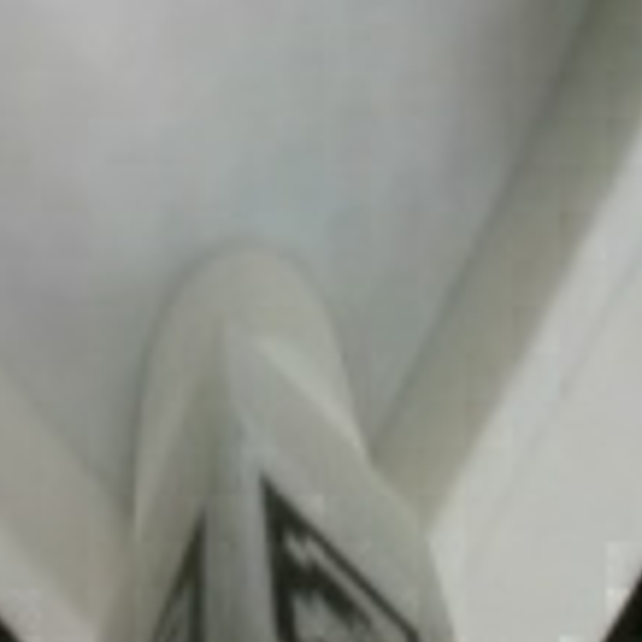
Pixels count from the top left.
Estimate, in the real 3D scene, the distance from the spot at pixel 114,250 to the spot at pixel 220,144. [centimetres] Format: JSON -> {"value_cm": 1.9}
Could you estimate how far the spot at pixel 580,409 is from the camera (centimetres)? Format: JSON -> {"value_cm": 12.7}
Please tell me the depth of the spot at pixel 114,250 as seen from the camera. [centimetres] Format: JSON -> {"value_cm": 14.1}
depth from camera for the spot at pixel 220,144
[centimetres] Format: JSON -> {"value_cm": 14.0}
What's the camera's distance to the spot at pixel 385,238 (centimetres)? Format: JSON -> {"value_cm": 14.6}
